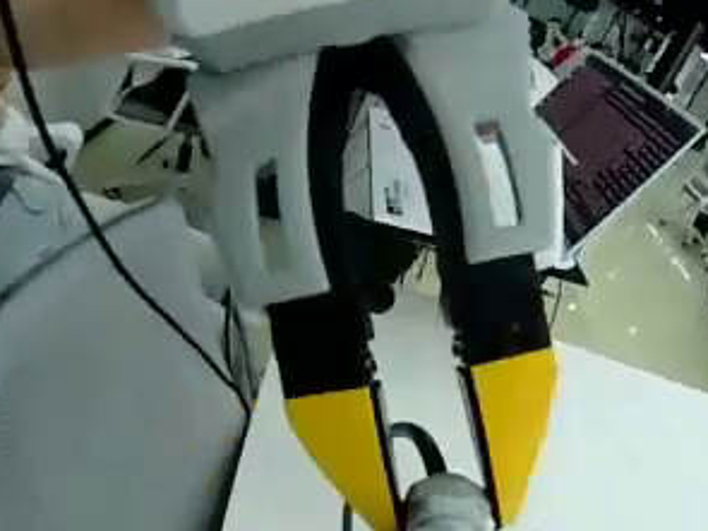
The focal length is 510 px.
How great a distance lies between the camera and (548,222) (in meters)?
0.110

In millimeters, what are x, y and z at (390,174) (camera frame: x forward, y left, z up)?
(625, -43, 114)

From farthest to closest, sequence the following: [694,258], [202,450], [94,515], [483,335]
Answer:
1. [694,258]
2. [202,450]
3. [94,515]
4. [483,335]

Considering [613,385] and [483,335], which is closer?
[483,335]

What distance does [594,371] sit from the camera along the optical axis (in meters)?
0.683

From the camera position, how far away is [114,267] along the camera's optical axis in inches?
11.02

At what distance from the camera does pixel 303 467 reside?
0.437 m

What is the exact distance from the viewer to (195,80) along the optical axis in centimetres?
11.9

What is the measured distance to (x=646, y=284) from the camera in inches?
112.01

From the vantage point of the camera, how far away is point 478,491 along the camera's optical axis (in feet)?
0.374

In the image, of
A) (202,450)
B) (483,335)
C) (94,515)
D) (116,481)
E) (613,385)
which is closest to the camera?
(483,335)

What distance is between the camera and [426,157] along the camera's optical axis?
0.404ft

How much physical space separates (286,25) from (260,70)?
22mm

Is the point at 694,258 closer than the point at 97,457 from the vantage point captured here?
No

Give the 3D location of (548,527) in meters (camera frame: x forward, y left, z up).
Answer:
(0.448, -0.196, -0.273)

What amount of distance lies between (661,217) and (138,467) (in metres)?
4.816

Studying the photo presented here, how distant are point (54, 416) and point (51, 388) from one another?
1.5 cm

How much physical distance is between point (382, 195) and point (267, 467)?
0.321 meters

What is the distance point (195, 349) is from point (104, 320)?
0.102 m

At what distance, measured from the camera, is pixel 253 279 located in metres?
0.116

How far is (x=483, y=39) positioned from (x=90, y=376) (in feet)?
0.864

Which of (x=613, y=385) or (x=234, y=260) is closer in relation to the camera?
(x=234, y=260)

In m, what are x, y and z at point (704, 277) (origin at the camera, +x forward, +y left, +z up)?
(3.387, -2.808, -0.029)
